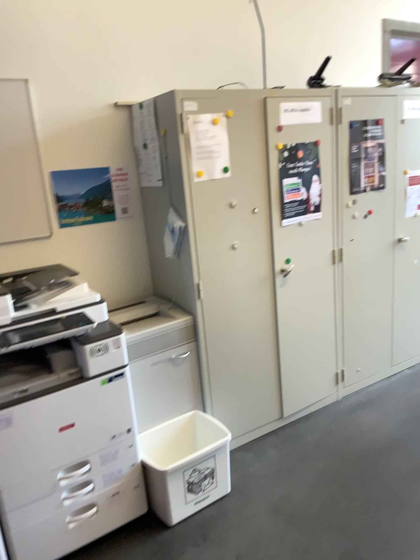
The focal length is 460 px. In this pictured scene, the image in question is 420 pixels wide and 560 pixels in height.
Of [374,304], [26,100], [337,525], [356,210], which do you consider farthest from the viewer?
[374,304]

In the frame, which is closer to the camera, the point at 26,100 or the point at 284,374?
the point at 26,100

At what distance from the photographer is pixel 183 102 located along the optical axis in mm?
2123

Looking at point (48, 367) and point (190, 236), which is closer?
point (48, 367)

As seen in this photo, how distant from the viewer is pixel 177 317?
2377 mm

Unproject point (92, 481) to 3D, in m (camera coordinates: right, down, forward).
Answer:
(-0.49, 0.87, 1.94)

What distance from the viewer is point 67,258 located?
2.45 m

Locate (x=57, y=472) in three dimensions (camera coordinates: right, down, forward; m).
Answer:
(-0.61, 0.79, 1.85)

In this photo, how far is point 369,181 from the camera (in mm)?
2906

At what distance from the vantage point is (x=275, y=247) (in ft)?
8.32

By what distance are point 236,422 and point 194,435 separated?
1.05 feet

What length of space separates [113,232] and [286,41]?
1.71 m

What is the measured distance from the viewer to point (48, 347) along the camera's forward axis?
1.89 meters

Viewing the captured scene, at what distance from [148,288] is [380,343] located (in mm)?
1659

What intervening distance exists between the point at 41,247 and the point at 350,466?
194 centimetres

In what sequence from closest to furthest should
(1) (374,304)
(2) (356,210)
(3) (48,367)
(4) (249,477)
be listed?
(3) (48,367) → (4) (249,477) → (2) (356,210) → (1) (374,304)

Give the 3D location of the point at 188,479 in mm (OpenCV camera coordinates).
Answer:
(-94, 923, 2090)

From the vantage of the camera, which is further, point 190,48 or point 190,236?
point 190,48

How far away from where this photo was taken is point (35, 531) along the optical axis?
1831 mm

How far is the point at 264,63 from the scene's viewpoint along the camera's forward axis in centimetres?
294

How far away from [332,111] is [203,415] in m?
1.83

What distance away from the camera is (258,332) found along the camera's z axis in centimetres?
258

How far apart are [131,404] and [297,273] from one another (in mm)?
1174
